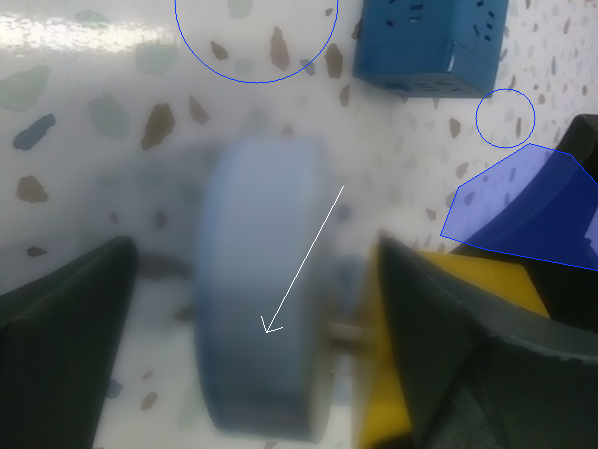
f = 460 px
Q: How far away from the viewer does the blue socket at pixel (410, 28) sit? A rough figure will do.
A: 0.24 metres
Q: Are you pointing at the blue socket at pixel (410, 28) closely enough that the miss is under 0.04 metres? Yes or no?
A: no
